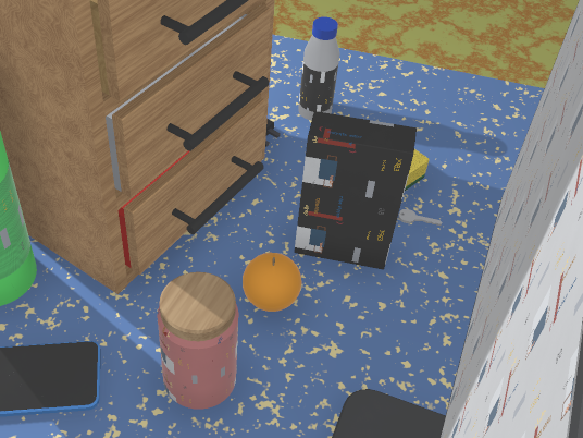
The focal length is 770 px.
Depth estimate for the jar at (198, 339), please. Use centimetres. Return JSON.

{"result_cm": 63.5}

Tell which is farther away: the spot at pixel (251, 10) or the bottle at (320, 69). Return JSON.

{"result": "bottle at (320, 69)"}

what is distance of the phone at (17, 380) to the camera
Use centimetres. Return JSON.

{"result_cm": 71.7}

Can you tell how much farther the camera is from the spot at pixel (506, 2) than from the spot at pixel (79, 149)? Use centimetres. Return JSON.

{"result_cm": 173.4}

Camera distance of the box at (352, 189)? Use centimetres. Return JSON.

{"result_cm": 77.3}

